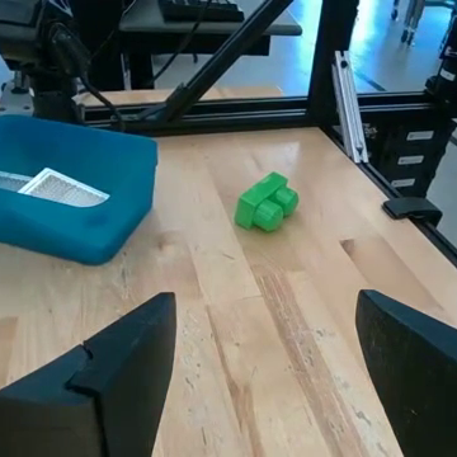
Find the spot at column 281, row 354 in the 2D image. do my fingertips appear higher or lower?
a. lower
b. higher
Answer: b
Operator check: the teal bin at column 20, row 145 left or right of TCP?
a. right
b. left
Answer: b
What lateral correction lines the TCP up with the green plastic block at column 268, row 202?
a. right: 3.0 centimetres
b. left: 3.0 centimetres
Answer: a
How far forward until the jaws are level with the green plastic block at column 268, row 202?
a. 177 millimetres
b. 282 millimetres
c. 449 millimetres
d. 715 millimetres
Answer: b
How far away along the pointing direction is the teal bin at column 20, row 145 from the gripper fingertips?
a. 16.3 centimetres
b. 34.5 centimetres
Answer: b
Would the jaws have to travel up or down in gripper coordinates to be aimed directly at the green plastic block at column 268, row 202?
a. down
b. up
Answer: a
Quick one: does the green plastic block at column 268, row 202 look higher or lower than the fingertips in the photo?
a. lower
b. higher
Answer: b
